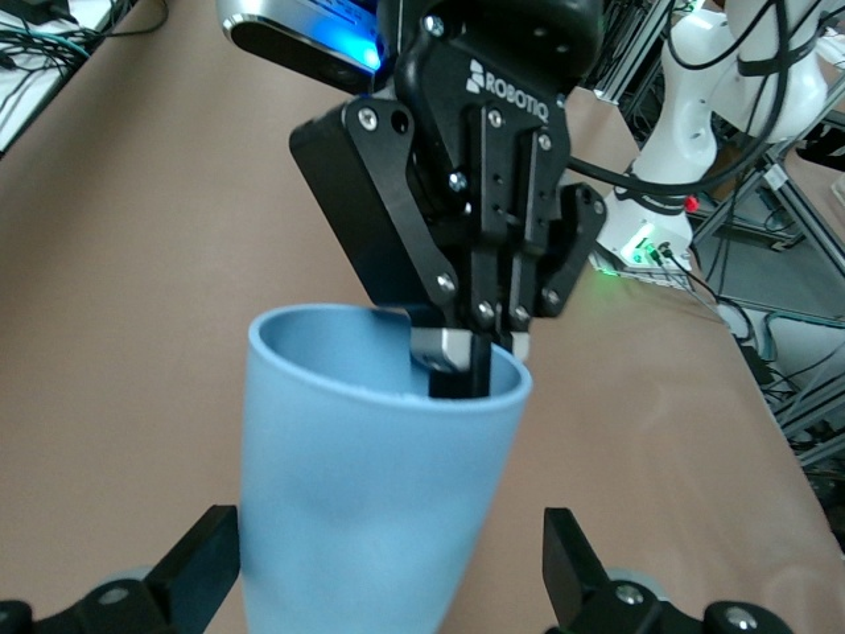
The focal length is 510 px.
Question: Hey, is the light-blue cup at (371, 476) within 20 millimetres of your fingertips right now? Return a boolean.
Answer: False

